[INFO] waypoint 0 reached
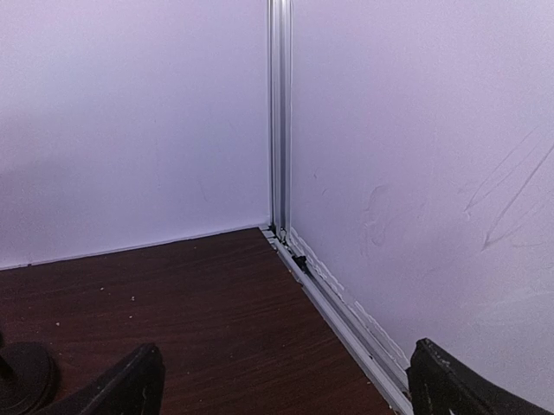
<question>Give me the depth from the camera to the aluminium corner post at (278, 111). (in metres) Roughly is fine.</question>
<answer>roughly 0.48 m</answer>
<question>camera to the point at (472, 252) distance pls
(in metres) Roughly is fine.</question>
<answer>roughly 0.20 m</answer>
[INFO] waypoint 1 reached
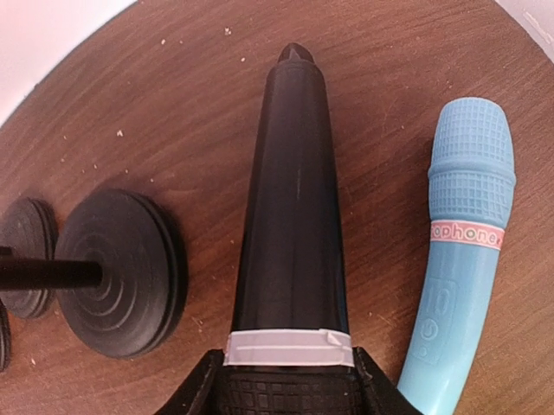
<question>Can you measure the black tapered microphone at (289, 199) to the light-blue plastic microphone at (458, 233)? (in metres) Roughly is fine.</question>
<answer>roughly 0.08 m</answer>
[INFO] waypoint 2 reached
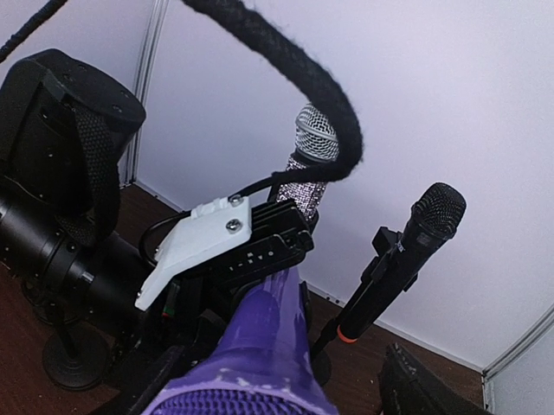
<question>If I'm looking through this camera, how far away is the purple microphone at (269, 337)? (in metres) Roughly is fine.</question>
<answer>roughly 0.09 m</answer>
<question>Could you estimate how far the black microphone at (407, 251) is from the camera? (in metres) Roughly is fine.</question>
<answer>roughly 0.26 m</answer>
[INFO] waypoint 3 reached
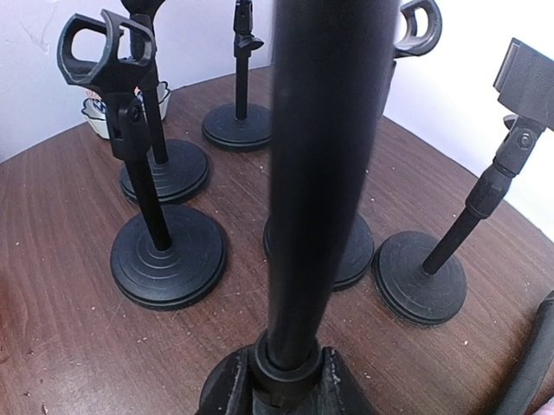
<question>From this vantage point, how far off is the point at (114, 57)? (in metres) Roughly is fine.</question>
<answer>roughly 0.11 m</answer>
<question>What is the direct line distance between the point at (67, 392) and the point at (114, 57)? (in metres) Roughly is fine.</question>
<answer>roughly 0.24 m</answer>
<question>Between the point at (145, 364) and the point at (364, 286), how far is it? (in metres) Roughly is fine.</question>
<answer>roughly 0.21 m</answer>
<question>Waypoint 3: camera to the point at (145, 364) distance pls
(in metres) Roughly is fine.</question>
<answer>roughly 0.19 m</answer>
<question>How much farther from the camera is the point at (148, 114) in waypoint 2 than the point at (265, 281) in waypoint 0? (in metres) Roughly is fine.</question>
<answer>0.34 m</answer>
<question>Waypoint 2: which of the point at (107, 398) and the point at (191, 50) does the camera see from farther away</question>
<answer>the point at (191, 50)</answer>
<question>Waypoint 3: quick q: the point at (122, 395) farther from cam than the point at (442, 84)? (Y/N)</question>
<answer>N</answer>
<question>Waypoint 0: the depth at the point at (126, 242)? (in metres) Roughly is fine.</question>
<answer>roughly 0.47 m</answer>
